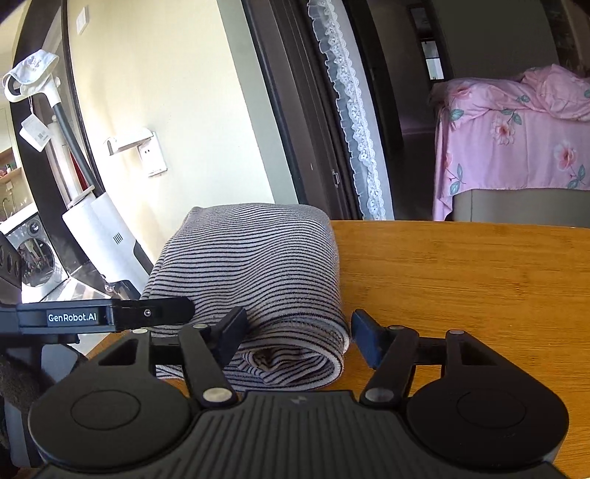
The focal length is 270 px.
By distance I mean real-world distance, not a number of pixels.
est. distance pixel (213, 185) to pixel (413, 158) = 239 centimeters.
Euclidean distance pixel (163, 226) to pixel (465, 51) = 324 centimeters.
Euclidean pixel (255, 245)–pixel (189, 70) = 49 centimeters.
camera-to-pixel (319, 66) distance = 61 centimeters.
